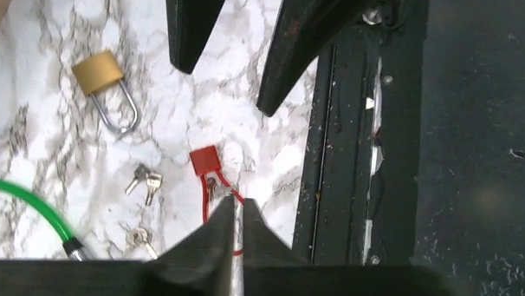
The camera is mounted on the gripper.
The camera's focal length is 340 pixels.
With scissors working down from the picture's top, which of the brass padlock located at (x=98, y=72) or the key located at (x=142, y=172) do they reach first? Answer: the brass padlock
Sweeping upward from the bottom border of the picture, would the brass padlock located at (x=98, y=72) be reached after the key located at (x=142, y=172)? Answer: yes
